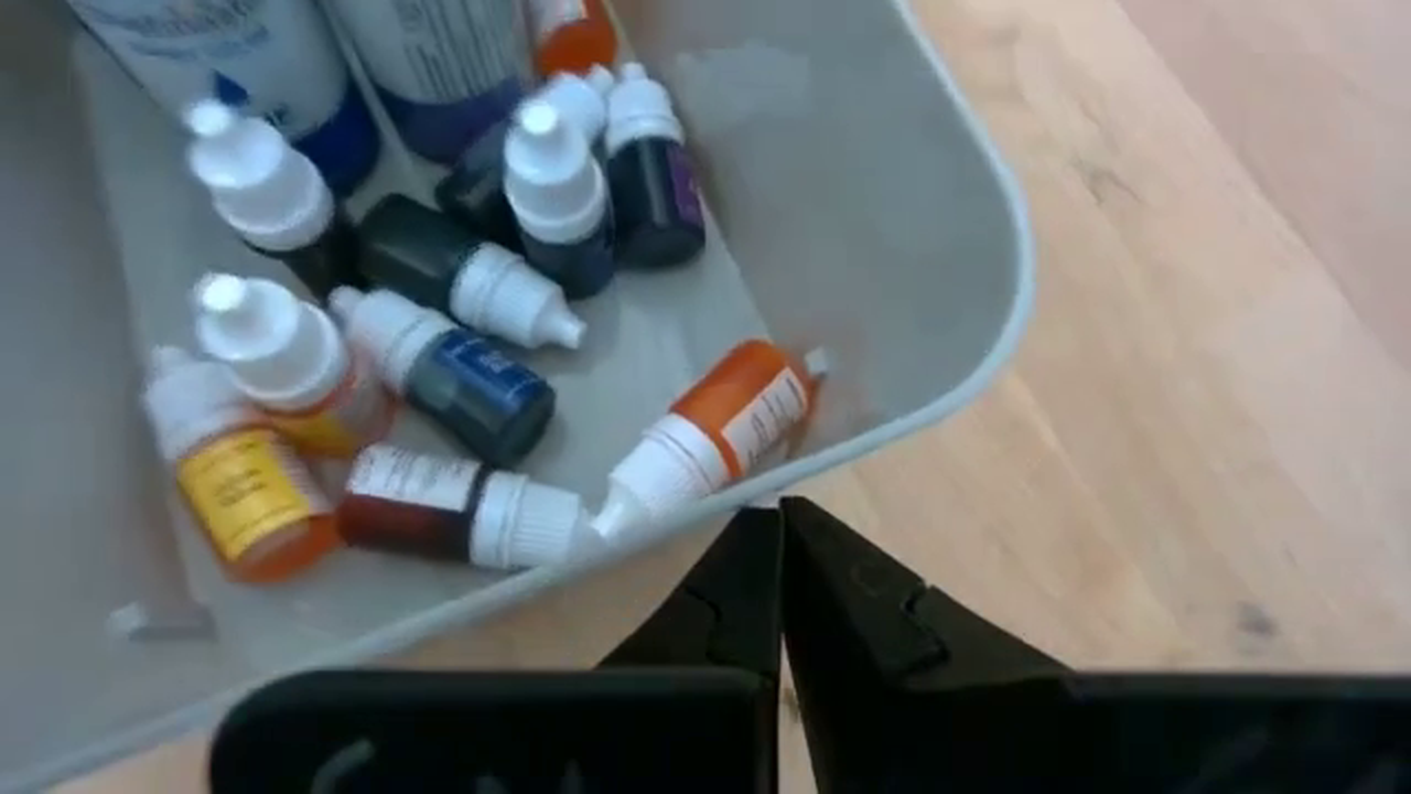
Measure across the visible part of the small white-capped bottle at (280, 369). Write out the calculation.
Physical span ≈ 1.7 cm
Edge pixels: (250, 398), (331, 320)
Span in pixels = √((331 − 250)² + (398 − 320)²) = 112 px
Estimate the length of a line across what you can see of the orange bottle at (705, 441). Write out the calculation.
Physical span ≈ 4.8 cm
Edge pixels: (606, 537), (792, 359)
Span in pixels = √((792 − 606)² + (537 − 359)²) = 257 px
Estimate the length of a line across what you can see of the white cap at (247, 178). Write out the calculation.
Physical span ≈ 1.7 cm
Edge pixels: (217, 211), (283, 140)
Span in pixels = √((283 − 217)² + (211 − 140)²) = 97 px
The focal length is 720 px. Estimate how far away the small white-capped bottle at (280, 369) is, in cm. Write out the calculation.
Distance from the camera = focal length × physical span / span in pixels = 720 × 1.7 / 112 = 10.9 cm
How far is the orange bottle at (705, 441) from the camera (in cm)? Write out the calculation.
Distance from the camera = focal length × physical span / span in pixels = 720 × 4.8 / 257 = 13.4 cm
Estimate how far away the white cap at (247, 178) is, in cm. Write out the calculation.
Distance from the camera = focal length × physical span / span in pixels = 720 × 1.7 / 97 = 12.6 cm
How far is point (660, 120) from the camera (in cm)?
15.2
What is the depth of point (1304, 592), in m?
0.156
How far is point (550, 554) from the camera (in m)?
0.120
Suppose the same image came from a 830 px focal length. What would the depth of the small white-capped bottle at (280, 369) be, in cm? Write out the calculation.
Distance from the camera = focal length × physical span / span in pixels = 830 × 1.7 / 112 = 12.6 cm
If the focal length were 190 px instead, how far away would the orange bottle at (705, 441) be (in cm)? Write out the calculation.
Distance from the camera = focal length × physical span / span in pixels = 190 × 4.8 / 257 = 3.5 cm
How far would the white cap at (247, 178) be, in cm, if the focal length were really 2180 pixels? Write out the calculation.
Distance from the camera = focal length × physical span / span in pixels = 2180 × 1.7 / 97 = 38.2 cm
